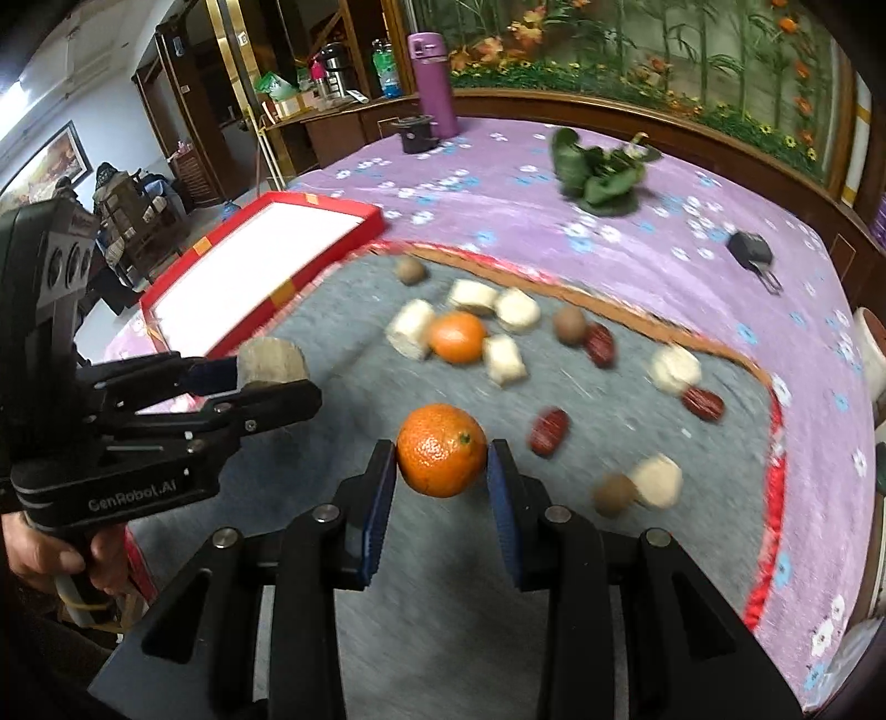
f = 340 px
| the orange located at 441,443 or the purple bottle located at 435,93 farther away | The purple bottle. |
